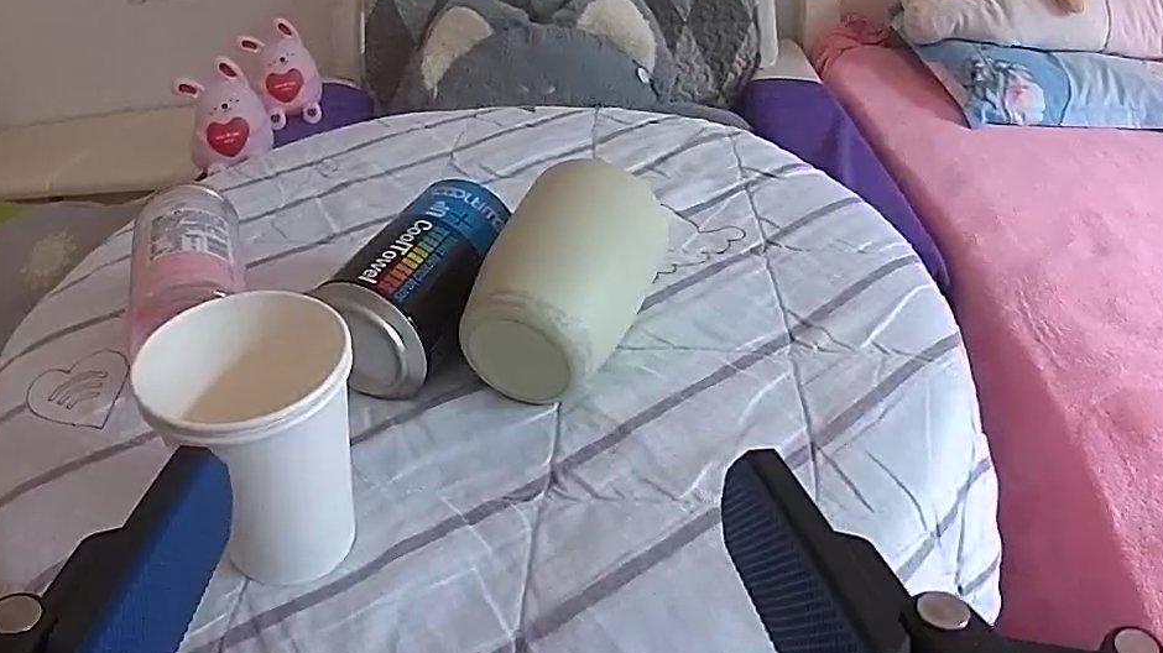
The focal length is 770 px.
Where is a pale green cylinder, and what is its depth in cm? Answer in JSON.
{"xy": [566, 276], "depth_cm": 31.8}
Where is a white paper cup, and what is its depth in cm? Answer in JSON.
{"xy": [243, 376], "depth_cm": 25.3}
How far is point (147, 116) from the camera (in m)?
1.637
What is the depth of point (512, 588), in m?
0.248
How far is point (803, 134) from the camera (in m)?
0.909
